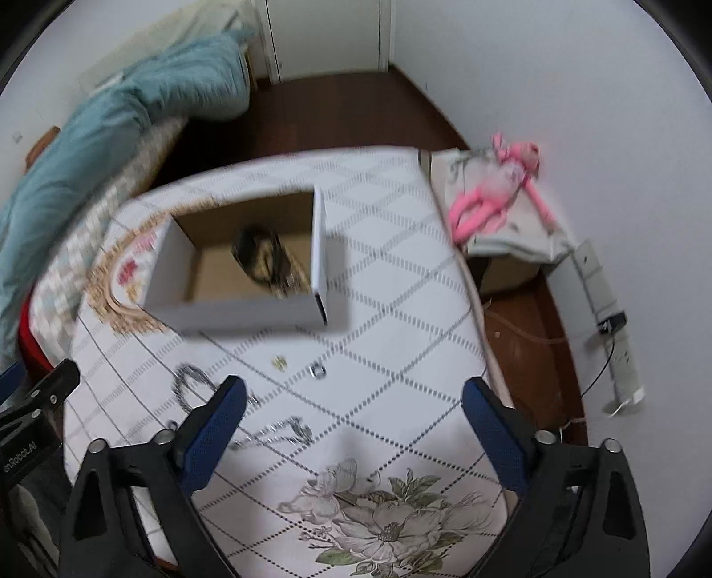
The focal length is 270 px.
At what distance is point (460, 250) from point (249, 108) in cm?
161.7

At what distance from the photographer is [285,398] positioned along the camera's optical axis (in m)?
0.233

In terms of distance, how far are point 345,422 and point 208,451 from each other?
0.168 m

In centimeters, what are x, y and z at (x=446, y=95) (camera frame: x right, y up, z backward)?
(43.9, 98.9, -98.3)

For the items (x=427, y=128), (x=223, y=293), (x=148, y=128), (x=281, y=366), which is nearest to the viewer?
(x=281, y=366)

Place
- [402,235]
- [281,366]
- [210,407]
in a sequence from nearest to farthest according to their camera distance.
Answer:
[210,407] → [281,366] → [402,235]

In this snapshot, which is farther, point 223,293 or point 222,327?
point 223,293

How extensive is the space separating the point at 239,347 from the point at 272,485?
0.137m

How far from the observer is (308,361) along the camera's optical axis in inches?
9.75

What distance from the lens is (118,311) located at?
27.3cm

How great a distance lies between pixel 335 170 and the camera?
0.359 metres

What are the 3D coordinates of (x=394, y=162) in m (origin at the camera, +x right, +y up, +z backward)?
(0.058, 0.205, -0.364)

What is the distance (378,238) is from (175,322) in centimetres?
23.6

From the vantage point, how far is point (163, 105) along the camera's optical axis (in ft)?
1.539

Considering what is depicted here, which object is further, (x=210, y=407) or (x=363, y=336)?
(x=363, y=336)

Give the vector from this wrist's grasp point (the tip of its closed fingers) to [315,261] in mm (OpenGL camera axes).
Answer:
(-31, 68, -80)

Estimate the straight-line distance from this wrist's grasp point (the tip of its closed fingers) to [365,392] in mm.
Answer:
114

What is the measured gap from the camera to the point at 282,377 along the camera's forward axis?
0.241 m

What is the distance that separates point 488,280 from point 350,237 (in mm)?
469

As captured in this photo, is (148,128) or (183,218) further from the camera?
(148,128)

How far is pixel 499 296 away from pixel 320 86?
1740 millimetres

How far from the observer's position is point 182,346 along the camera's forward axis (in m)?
0.254

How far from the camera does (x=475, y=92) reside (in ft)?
2.458

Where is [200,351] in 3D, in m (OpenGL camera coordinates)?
(-0.161, -0.051, -0.252)

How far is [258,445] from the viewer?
8.42 inches

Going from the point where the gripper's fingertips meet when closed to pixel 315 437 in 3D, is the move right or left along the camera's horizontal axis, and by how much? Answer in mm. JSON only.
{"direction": "left", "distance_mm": 35}

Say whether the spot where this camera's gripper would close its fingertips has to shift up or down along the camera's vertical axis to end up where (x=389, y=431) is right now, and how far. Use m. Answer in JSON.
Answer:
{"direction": "down", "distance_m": 0.075}
